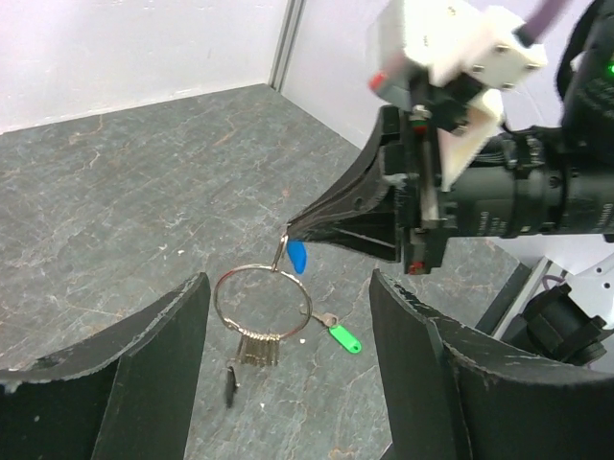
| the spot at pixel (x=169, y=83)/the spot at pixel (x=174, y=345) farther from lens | spot at pixel (x=169, y=83) |
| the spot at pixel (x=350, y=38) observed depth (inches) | 35 |
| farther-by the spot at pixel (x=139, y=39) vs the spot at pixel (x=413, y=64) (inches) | 22 |
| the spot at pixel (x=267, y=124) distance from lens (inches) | 34 |
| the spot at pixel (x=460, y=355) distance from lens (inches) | 3 |
